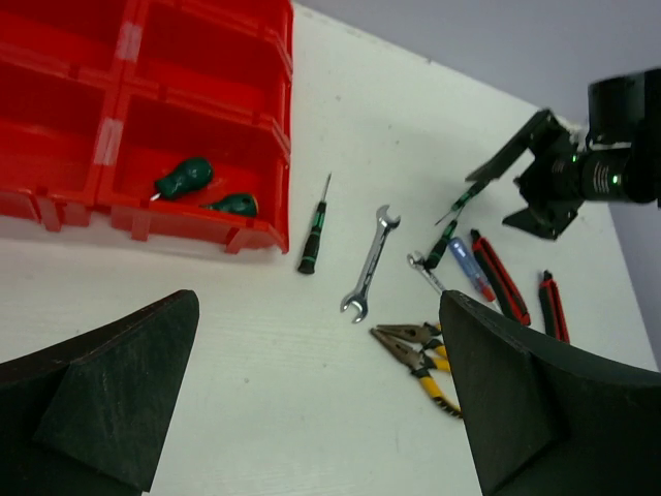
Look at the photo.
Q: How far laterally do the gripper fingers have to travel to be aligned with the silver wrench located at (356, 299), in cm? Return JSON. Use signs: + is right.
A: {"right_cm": 3.3}
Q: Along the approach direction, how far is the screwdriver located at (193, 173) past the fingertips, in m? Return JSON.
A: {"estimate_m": 0.234}
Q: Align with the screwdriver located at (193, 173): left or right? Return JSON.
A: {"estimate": "left"}
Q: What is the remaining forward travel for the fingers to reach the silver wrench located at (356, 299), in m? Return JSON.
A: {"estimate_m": 0.176}
